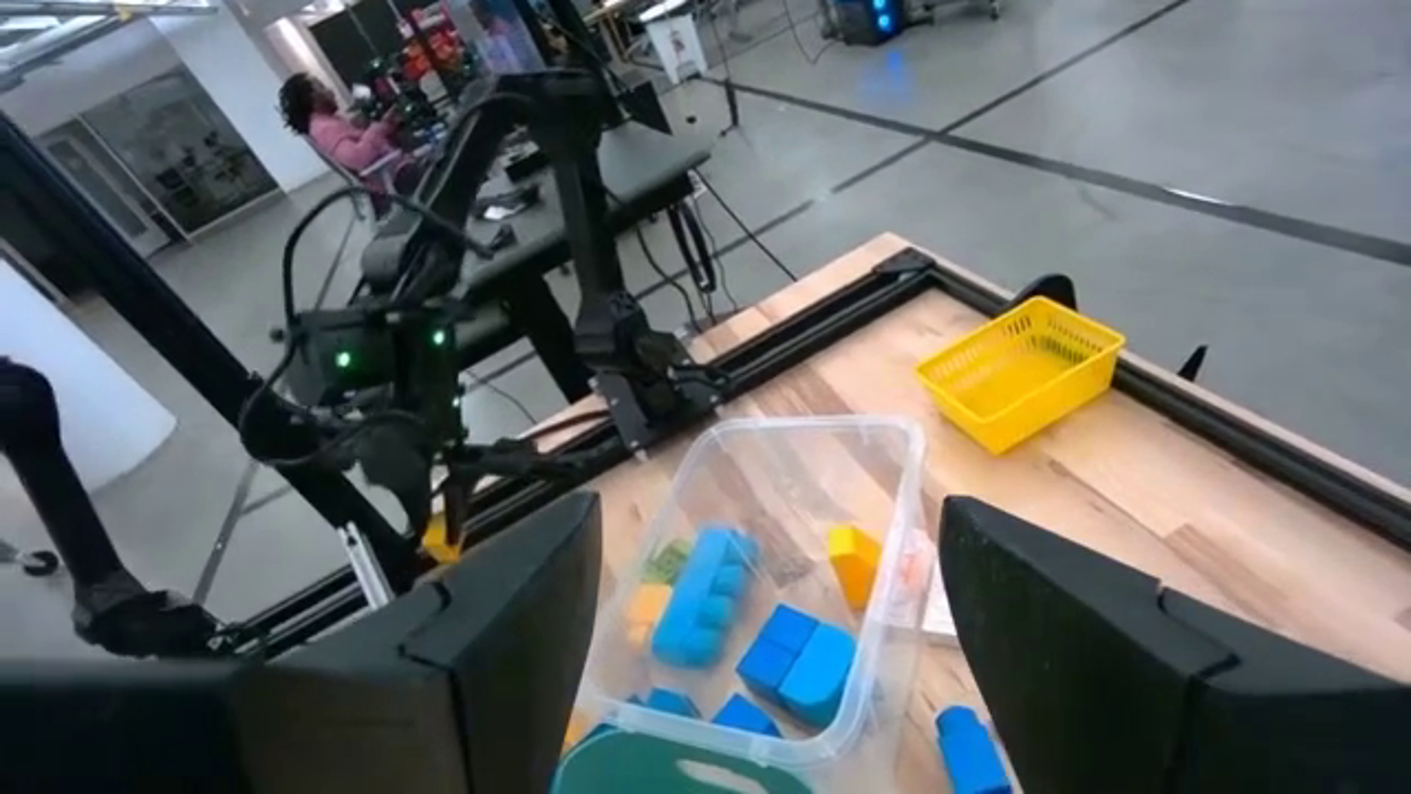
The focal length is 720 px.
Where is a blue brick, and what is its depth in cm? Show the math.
Location: (810, 691)
Endpoints: (798, 718), (842, 631)
Size in pixels = sqrt((842 - 798)^2 + (718 - 631)^2) = 97 px
Physical size ≈ 6.9 cm
Depth = focal length * physical size / size in pixels = 720 * 6.9 / 97 = 51.2 cm
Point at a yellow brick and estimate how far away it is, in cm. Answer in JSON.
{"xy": [854, 552], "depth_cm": 55.3}
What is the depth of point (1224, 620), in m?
0.067
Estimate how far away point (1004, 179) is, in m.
2.828
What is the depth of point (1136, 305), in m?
2.004
